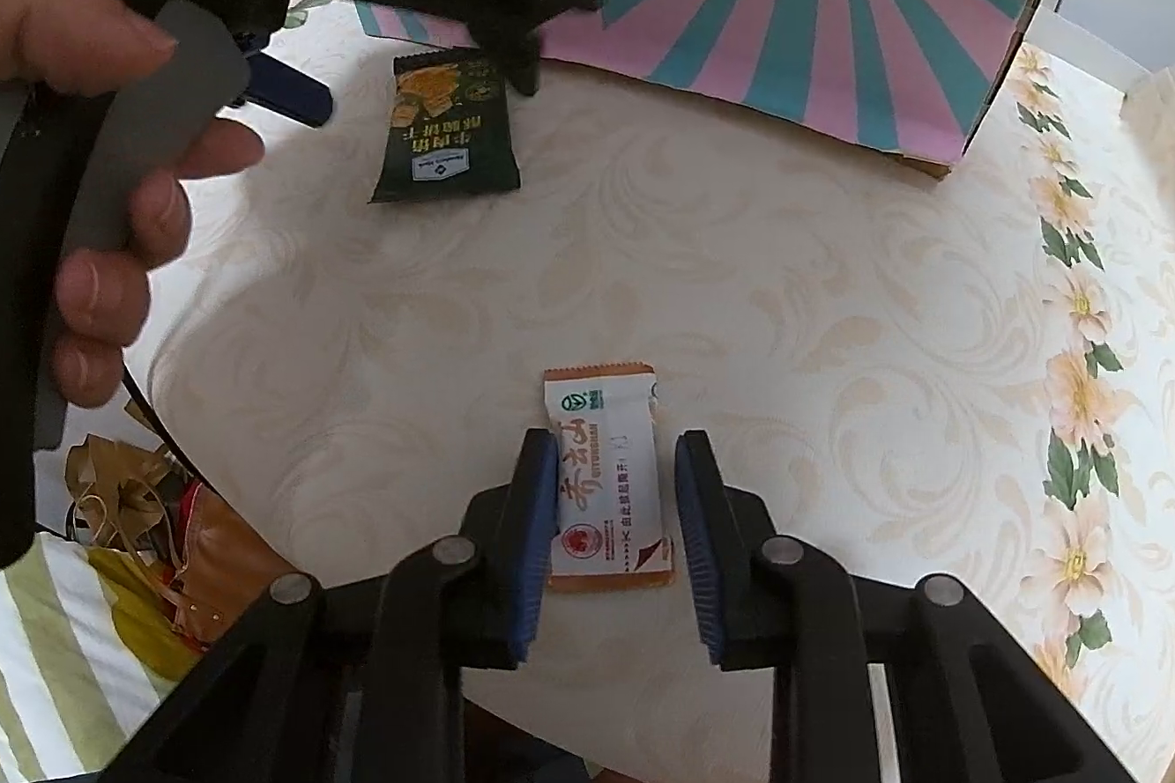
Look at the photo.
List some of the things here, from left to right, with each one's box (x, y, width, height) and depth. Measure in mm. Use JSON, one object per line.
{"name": "dark green snack packet", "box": [372, 48, 149, 154], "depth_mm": 185}
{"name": "white orange snack packet", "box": [544, 363, 129, 229], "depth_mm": 111}

